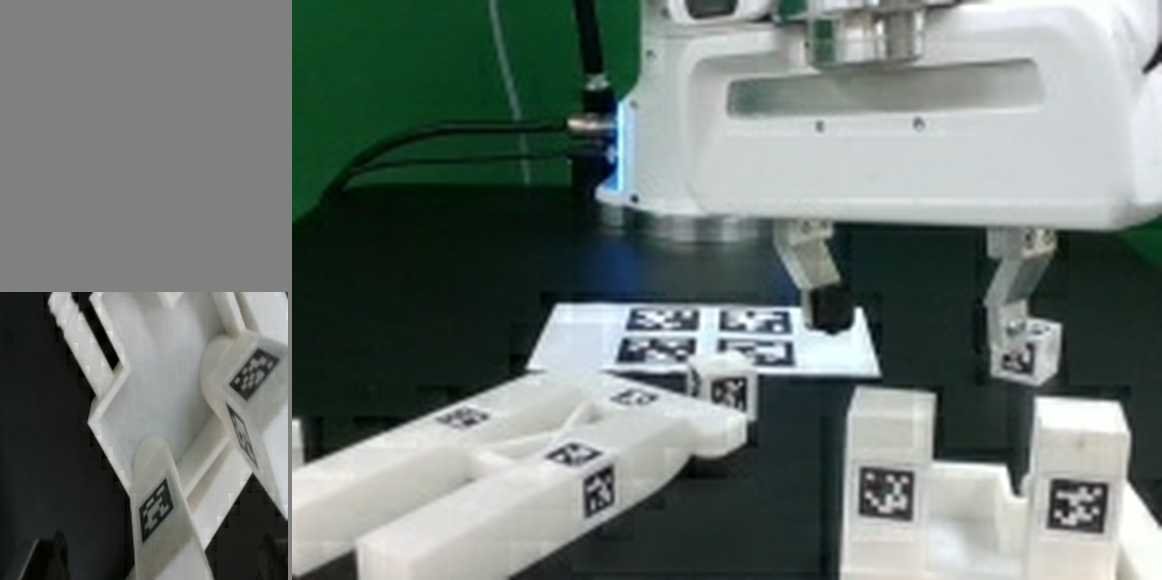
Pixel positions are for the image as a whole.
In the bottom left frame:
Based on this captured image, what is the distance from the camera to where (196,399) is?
0.184m

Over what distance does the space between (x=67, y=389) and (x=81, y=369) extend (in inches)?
0.55

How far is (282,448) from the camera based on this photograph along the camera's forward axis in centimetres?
10.0

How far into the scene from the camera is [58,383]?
0.557 ft

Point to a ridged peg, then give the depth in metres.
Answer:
(76, 329), 0.147 metres

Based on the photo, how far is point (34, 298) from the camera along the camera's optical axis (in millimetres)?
157

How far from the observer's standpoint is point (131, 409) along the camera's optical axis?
17.9cm

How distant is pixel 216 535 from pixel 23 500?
16.7 centimetres

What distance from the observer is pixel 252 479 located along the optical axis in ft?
0.677

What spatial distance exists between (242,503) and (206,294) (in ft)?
0.370

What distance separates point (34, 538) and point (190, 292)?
166 millimetres

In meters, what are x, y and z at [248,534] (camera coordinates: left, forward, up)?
(-0.100, 0.218, -0.053)

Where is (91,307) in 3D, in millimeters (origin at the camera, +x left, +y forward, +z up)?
(37, 162, 51)

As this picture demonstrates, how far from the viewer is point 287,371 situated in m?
0.105

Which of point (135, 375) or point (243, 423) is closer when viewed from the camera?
point (243, 423)

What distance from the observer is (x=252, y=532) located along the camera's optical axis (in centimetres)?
21.8

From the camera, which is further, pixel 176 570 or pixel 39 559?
pixel 176 570

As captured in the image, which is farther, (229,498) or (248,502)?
(248,502)
